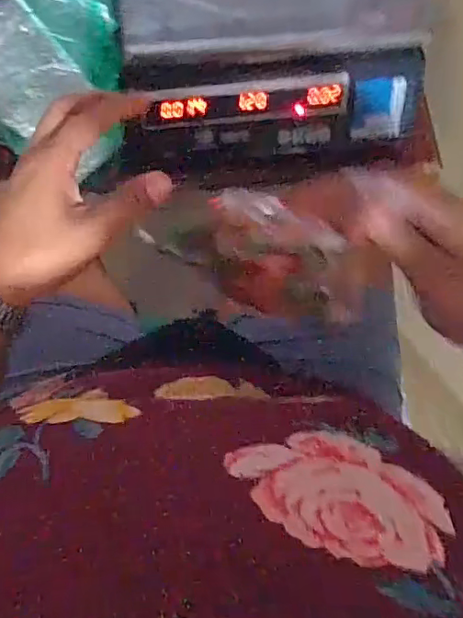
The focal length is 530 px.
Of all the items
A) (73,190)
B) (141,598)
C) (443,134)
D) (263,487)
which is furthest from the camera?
(443,134)

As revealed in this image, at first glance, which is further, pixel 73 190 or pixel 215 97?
pixel 215 97

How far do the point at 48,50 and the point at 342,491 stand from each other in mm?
595

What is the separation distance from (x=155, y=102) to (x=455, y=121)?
338mm

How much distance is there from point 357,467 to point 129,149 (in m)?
0.451

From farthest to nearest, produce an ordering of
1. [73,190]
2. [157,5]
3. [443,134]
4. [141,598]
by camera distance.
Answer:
[443,134]
[157,5]
[73,190]
[141,598]

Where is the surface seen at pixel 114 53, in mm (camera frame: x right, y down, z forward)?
(-142, -308, 604)

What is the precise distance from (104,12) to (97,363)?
478 mm

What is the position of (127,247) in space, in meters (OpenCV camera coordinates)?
(-0.074, -0.043, 0.358)

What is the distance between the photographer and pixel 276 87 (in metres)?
0.602

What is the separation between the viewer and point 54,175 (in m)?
0.280

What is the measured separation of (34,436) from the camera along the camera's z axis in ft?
0.781

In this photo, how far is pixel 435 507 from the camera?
0.794 feet

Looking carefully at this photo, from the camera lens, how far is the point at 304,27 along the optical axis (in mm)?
600

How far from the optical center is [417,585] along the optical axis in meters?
0.205

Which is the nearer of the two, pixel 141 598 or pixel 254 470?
pixel 141 598

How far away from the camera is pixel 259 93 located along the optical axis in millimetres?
600

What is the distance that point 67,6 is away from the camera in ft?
1.973

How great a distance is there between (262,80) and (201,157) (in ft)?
0.352

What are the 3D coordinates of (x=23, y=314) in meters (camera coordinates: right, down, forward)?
(-0.122, 0.003, 0.293)

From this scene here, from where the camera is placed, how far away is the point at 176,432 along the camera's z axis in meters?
0.253

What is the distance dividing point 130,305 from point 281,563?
0.204 metres

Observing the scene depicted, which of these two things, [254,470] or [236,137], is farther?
[236,137]
